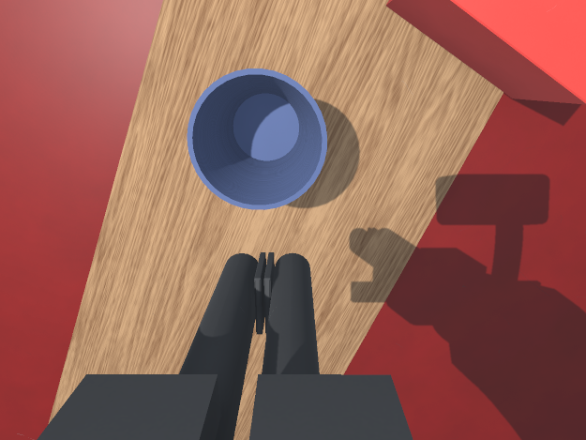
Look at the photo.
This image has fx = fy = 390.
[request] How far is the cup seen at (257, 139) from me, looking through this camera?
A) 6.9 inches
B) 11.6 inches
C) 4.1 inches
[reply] B
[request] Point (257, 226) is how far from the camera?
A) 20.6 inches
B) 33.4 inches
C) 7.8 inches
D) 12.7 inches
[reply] D
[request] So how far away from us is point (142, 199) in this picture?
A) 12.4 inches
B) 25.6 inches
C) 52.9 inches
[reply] A
